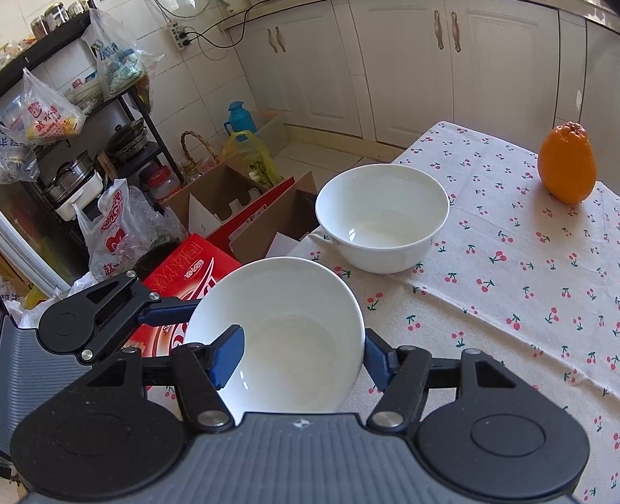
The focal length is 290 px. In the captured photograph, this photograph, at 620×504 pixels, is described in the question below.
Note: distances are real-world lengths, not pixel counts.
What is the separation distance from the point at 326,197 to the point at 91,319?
20.9 centimetres

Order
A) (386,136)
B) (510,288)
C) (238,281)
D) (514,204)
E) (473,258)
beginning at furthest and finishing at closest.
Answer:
1. (386,136)
2. (514,204)
3. (473,258)
4. (510,288)
5. (238,281)

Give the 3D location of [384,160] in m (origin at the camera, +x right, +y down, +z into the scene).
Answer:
(0.353, -0.436, 1.328)

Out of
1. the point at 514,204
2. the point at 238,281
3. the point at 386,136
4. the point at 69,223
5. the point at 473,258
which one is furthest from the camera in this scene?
the point at 386,136

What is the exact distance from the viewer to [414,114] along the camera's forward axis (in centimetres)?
103.7

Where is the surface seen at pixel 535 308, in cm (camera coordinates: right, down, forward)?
(19.1, 4.5, 19.4)

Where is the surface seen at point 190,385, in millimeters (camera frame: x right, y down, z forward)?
(-31, 34, 66)

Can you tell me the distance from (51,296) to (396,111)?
1407 mm

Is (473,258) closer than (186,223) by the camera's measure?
Yes

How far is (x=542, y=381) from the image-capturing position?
15.4cm

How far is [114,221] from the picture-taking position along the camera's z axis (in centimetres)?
92.5

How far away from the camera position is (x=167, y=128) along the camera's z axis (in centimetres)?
137.6

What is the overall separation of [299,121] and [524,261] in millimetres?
1552

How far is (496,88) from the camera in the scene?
70.7cm

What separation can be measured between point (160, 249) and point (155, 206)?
0.480 metres

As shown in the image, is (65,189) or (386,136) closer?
(65,189)

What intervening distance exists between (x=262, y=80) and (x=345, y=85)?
1.954 ft

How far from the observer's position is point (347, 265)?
0.883 ft

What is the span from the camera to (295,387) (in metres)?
0.147

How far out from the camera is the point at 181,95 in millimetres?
1343

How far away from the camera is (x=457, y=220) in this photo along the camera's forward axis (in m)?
0.274

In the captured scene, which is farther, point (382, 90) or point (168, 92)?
point (168, 92)

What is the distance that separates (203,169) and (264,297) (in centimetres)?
112.1
